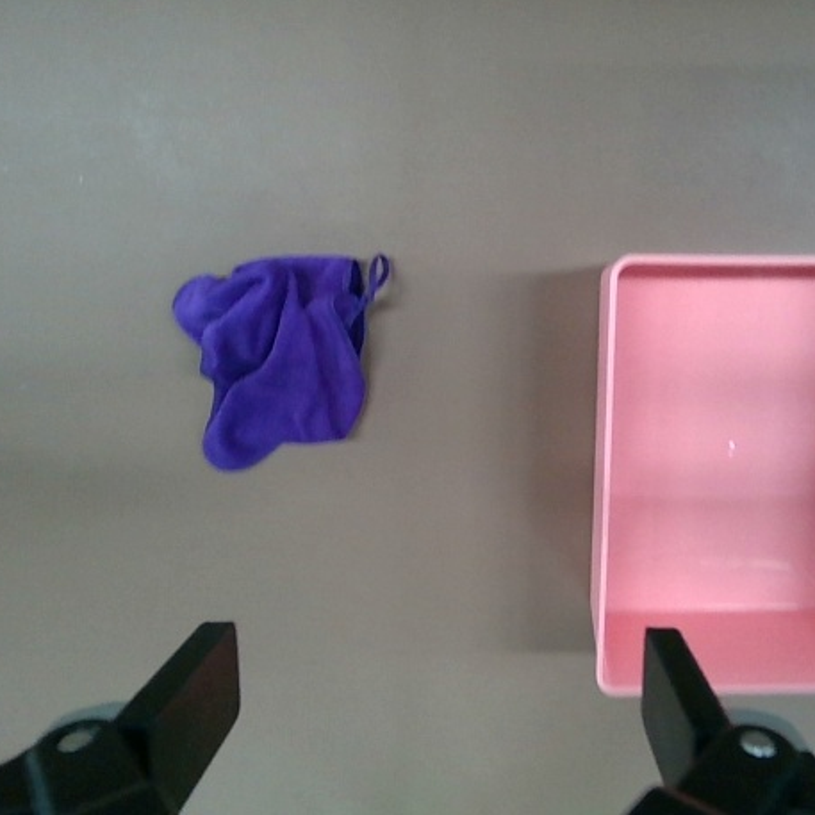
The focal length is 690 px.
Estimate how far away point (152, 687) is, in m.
0.121
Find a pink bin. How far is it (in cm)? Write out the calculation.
Location: (780, 391)
Endpoints: (785, 257), (785, 691)
Span in the image = 691 - 257 = 434 px
Real span: about 33.1 cm
Depth = focal length * real span / span in the image = 690 * 33.1 / 434 = 52.6 cm
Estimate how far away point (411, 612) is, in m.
0.607
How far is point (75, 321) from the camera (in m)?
0.547
